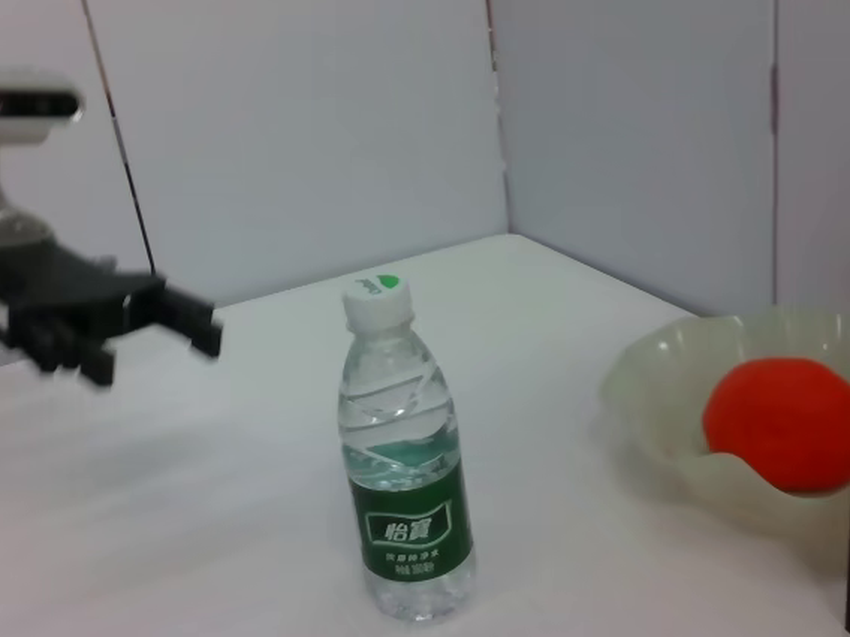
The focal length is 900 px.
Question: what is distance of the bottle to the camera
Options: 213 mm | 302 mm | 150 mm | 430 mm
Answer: 430 mm

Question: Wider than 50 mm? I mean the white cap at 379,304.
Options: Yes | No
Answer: No

